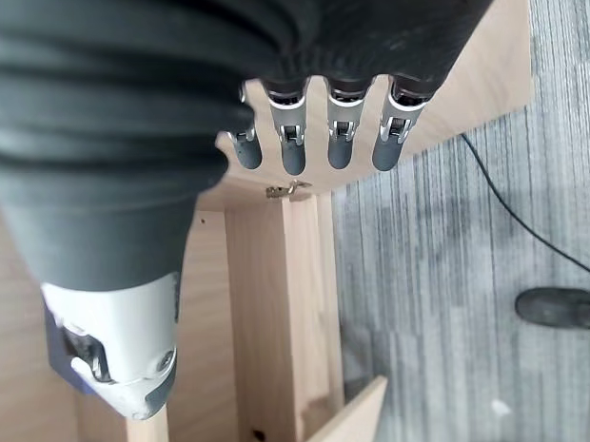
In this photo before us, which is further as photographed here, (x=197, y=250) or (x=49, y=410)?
(x=197, y=250)

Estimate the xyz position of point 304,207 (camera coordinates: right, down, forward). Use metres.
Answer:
(0.021, -0.031, 0.706)

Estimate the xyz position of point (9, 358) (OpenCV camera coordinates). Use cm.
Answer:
(-49.6, 23.9, 48.5)

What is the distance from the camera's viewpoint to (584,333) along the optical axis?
48.5 centimetres

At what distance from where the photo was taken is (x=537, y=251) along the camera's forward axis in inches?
20.59

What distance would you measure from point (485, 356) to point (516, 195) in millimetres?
303

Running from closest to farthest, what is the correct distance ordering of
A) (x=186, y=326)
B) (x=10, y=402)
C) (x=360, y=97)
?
(x=360, y=97) < (x=10, y=402) < (x=186, y=326)

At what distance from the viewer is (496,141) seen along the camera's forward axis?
558 mm

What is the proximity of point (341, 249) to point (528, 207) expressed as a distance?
0.365 m

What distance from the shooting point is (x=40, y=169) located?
0.144ft

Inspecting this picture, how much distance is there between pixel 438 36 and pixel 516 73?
16.71 inches

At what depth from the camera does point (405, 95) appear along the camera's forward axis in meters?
0.117

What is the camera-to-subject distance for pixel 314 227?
69.3 cm

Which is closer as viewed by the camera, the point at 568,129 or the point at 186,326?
the point at 568,129

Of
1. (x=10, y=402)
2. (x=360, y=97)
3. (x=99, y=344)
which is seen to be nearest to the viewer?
(x=99, y=344)

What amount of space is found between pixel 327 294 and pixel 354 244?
0.134 meters

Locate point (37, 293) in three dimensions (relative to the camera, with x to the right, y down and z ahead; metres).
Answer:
(-0.474, 0.133, 0.528)

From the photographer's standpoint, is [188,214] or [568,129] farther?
[568,129]

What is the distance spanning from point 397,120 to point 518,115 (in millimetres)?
541

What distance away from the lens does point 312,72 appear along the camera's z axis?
7.3 cm

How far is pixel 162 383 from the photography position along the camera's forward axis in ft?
0.284

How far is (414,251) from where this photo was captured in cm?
63.7

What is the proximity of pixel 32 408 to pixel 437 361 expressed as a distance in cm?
77.3
